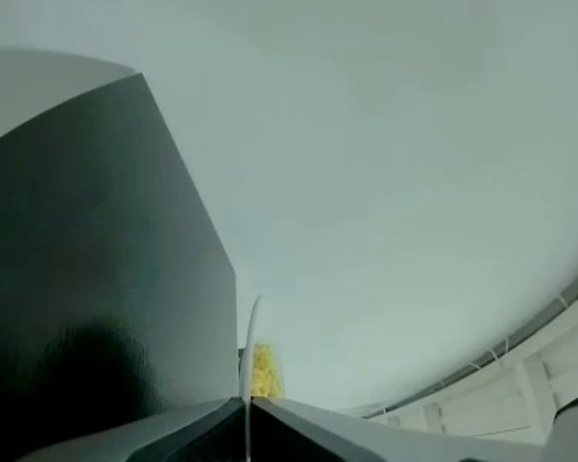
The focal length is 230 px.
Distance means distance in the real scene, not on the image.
**How distant is the spot at (159, 429) from the spot at (369, 459)? Round it. Spell it out.**
Seven centimetres.

**The spot at (279, 404) is it farther from camera than the spot at (159, 429)? Yes or no?**
Yes.

**Distance, the spot at (187, 430) to the spot at (364, 458)? Round it. Spell it out.**
Six centimetres.

**Can you tell how far the spot at (369, 459) is from the camera? Round it. Spell it out.**
Four centimetres.

**Estimate how far from the lens the spot at (100, 448) is. Round it. Spell it out.**
Three centimetres.

**Give me the depth of the spot at (187, 430). Round it. Spell it out.**
Five centimetres.

**What's the camera's distance to the spot at (364, 458)? Round it. Spell it out.**
Four centimetres.

**What is the true 3D distance from the spot at (279, 404) to the spot at (100, 448)? Round it. Spell it out.**
Seven centimetres.

